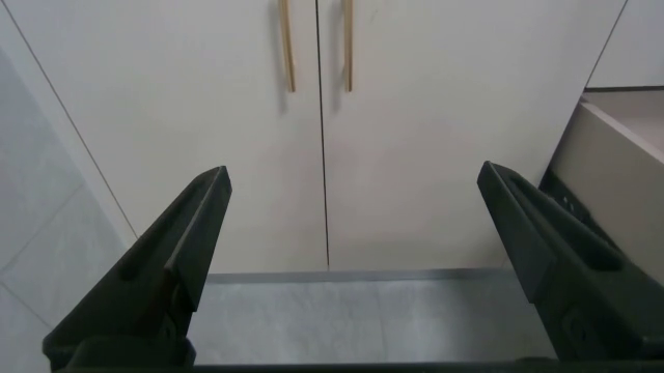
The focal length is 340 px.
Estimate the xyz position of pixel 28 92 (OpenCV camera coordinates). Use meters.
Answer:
(-0.437, -0.144, 0.495)

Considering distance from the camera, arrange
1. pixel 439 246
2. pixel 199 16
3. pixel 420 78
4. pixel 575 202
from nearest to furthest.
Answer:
pixel 199 16 → pixel 420 78 → pixel 575 202 → pixel 439 246

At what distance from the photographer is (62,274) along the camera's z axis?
557mm

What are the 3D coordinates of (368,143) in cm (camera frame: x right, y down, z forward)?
(6.3, -7.8, 55.5)

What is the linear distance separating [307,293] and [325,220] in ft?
0.873

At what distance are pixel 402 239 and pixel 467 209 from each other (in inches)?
5.63

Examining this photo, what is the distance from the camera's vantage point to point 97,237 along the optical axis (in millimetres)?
632

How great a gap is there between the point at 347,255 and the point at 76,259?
1.634 feet

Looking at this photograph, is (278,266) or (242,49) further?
(278,266)

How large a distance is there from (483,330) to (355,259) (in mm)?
342

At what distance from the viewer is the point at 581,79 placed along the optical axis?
0.487 m

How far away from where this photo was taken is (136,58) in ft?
1.522

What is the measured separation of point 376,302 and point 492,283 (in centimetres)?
30.2

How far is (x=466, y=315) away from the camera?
801 mm

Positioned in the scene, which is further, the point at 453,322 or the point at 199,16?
the point at 453,322

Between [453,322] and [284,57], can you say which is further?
[453,322]

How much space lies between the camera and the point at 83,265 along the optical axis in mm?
600

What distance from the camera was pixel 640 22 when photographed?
17.27 inches

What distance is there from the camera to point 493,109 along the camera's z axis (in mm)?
516

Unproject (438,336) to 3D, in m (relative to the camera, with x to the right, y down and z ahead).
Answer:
(0.245, 0.327, 0.768)

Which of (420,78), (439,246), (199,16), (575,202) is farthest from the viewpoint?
(439,246)

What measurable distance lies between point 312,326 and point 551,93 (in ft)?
2.134

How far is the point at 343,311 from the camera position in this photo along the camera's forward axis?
2.661ft
